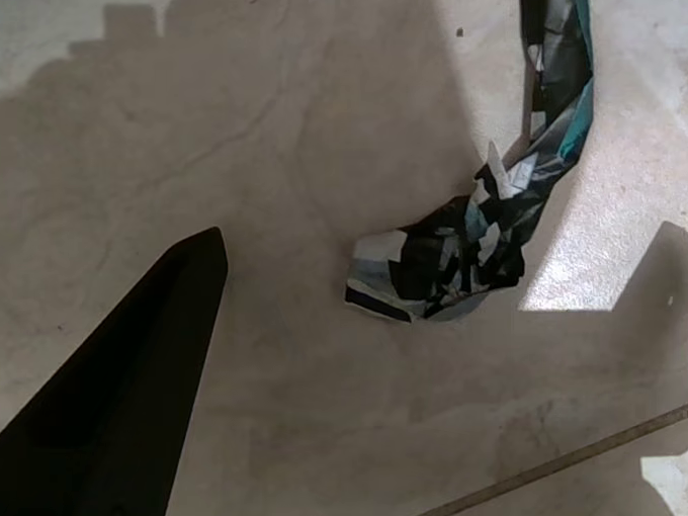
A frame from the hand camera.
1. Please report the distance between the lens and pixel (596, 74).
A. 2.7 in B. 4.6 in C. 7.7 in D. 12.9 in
B.
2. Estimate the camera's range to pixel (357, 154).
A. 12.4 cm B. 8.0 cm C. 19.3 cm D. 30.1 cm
A.
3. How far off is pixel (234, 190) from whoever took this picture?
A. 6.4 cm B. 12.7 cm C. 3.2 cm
B.
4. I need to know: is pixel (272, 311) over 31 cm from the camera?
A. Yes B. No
B.
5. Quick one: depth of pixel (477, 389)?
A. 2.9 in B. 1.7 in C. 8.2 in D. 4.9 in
D.
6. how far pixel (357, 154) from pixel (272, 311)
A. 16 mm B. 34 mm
B.
